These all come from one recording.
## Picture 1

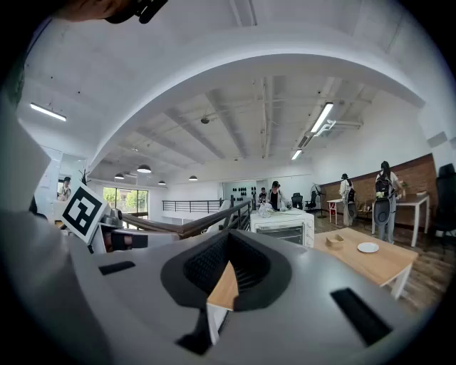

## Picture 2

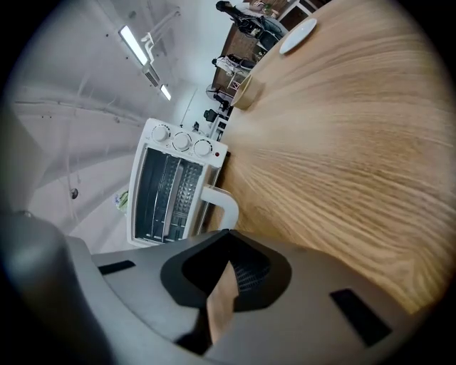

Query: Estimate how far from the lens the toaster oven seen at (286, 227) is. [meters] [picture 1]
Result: 0.63 metres
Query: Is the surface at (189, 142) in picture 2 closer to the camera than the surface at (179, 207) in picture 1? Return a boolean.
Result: True
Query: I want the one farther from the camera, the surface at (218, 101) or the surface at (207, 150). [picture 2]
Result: The surface at (218, 101)
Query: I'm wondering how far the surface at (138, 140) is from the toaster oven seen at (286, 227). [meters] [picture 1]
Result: 6.03 metres
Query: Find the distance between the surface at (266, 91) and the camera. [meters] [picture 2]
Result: 0.25 metres
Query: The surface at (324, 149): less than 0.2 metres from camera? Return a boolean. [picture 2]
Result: True
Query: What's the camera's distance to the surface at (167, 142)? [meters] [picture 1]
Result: 4.57 metres
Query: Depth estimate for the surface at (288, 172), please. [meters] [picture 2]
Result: 0.13 metres
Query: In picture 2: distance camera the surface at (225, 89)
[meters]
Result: 4.24 metres
